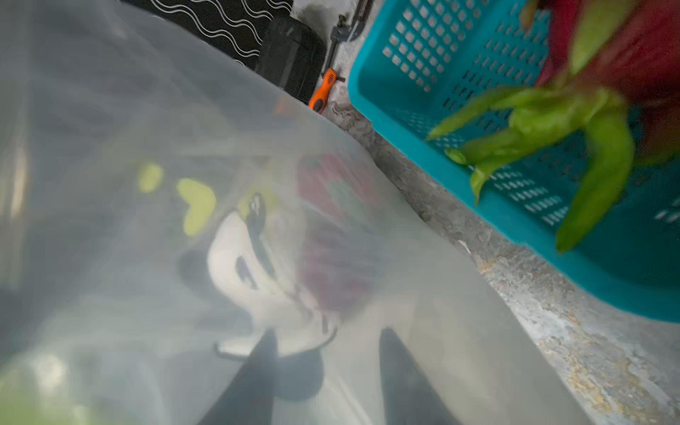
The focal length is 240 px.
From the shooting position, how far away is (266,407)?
81 mm

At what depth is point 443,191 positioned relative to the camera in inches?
10.60

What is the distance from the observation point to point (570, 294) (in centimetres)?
19.2

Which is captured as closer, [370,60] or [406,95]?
[370,60]

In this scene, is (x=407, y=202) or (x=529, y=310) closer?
(x=529, y=310)

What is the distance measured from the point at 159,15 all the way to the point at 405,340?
65.8 cm

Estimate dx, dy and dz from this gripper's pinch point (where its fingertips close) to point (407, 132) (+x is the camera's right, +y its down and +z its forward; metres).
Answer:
(0.060, -0.107, 0.093)

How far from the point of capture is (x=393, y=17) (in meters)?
0.22

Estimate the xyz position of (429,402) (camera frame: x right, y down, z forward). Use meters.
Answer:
(0.025, 0.046, 0.061)

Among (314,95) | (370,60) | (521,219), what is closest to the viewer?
(521,219)

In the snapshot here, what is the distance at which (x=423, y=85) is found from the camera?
0.902 feet

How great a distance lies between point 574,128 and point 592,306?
133 millimetres

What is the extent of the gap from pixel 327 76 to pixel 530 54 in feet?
0.89

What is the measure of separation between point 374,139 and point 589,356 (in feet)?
0.94

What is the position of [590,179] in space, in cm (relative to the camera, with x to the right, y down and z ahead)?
(12.6, -1.3, 11.5)

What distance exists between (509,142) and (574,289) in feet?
0.44

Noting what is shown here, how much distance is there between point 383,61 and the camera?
24.3 centimetres

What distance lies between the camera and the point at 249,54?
583mm

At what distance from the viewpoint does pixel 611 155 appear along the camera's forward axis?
0.11 m

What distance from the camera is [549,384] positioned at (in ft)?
0.63

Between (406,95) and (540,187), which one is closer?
(540,187)

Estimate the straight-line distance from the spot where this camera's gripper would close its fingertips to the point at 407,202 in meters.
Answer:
0.24

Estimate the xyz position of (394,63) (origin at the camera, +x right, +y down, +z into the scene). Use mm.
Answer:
(66, -142, 249)

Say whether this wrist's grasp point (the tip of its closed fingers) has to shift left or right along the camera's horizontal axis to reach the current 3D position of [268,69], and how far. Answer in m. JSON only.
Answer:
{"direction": "left", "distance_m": 0.118}

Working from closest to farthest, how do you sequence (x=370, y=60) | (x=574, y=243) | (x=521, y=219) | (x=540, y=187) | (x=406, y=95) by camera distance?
1. (x=574, y=243)
2. (x=521, y=219)
3. (x=540, y=187)
4. (x=370, y=60)
5. (x=406, y=95)

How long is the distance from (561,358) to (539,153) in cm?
16.0

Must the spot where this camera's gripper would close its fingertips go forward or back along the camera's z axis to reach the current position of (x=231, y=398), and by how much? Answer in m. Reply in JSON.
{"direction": "back", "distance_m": 0.032}
